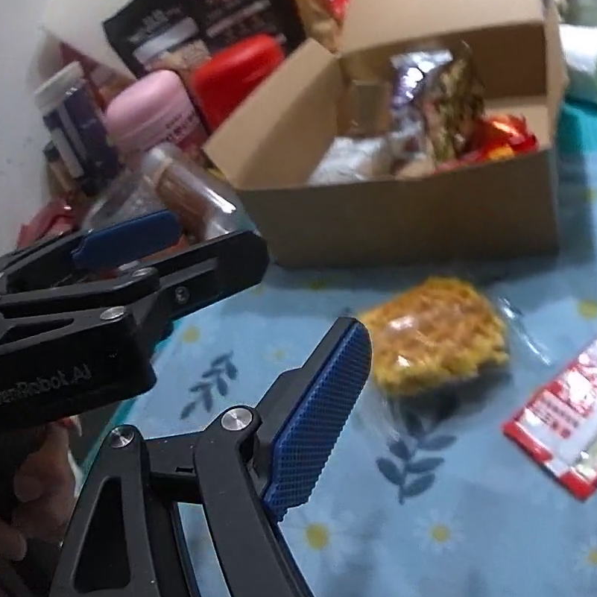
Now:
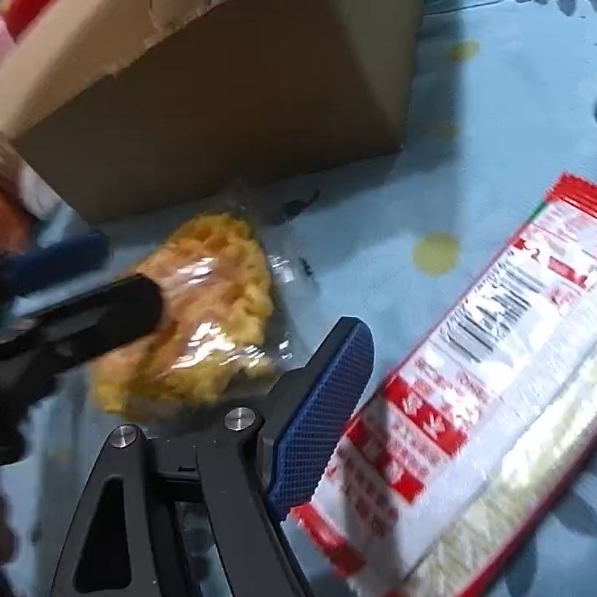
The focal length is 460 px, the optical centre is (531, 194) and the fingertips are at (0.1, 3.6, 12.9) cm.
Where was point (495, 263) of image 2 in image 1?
out of view
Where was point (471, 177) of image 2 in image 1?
out of view
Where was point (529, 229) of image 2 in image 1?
out of view
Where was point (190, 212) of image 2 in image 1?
[419, 274]
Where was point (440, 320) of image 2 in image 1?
[596, 337]
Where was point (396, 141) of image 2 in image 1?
[557, 248]
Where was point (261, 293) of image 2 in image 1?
[502, 322]
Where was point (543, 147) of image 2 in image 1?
out of view
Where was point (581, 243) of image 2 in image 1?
out of view
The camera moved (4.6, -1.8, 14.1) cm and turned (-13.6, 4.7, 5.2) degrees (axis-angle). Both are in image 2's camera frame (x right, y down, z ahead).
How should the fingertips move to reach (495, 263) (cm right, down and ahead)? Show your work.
Match in image 1: out of view, so can't triangulate
Depth ≈ 13.1 cm
Right of the camera = (x − centre x) × depth / focal length = (495 − 531) × 13.1 / 460 = -1.0 cm
Down from the camera = (y − centre y) × depth / focal length = (263 − 194) × 13.1 / 460 = 2.0 cm
From the fingertips = (right, down, depth) − fingertips = (-1.0, 2.0, 13.1) − (0.1, 3.6, 12.9) = (-1.1, -1.6, 0.2) cm
Would the fingertips close on that exact spot? maybe
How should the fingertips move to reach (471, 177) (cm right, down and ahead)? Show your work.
Match in image 1: out of view, so can't triangulate
Depth ≈ 16.3 cm
Right of the camera = (x − centre x) × depth / focal length = (471 − 531) × 16.3 / 460 = -2.1 cm
Down from the camera = (y − centre y) × depth / focal length = (177 − 194) × 16.3 / 460 = -0.6 cm
From the fingertips = (right, down, depth) − fingertips = (-2.1, -0.6, 16.3) − (0.1, 3.6, 12.9) = (-2.2, -4.2, 3.4) cm
Would the fingertips close on that exact spot? no
